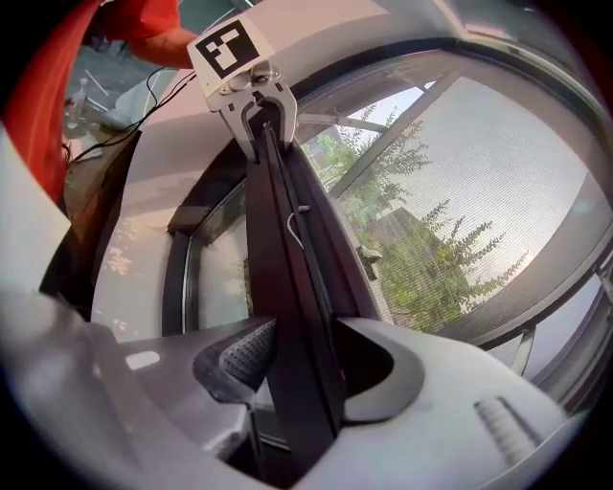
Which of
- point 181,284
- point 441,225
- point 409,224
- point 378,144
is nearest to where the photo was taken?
point 441,225

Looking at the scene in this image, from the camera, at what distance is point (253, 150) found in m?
0.190

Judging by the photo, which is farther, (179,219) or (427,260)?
(179,219)

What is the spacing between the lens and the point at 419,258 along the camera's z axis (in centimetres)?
30.8

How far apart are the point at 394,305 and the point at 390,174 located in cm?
42.4

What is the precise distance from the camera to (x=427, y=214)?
332 millimetres

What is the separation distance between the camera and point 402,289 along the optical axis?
358 mm

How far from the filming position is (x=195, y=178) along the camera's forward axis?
16.06 inches

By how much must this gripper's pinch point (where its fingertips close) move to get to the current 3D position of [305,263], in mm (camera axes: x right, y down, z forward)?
(6, -40, 3)

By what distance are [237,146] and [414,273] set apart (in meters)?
0.617

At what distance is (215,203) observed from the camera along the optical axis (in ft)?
1.734

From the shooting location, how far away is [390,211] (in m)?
0.422

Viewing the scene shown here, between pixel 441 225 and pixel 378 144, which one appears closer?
pixel 441 225

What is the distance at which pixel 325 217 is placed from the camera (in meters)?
0.119

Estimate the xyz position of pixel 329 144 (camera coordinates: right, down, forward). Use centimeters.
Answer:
(8.0, -35.0, 43.9)

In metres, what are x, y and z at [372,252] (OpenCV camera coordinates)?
(0.214, 0.020, 0.445)

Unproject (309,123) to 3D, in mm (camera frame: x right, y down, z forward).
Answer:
(12, -362, 355)

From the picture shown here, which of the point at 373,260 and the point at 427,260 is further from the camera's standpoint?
the point at 373,260

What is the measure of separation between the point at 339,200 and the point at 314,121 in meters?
0.327

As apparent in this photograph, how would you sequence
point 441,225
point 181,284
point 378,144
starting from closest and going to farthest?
point 441,225 → point 378,144 → point 181,284

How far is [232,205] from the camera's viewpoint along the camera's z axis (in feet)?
1.684

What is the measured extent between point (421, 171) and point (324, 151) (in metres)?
0.329

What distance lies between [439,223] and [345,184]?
0.380 metres

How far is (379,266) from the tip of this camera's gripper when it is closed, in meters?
0.400

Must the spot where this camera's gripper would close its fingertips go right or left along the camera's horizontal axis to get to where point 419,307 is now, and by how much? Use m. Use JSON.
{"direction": "right", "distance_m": 0.321}

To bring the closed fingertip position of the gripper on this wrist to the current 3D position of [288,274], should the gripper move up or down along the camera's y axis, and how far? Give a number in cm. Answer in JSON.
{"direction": "up", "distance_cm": 3.1}

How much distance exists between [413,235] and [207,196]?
72.1cm
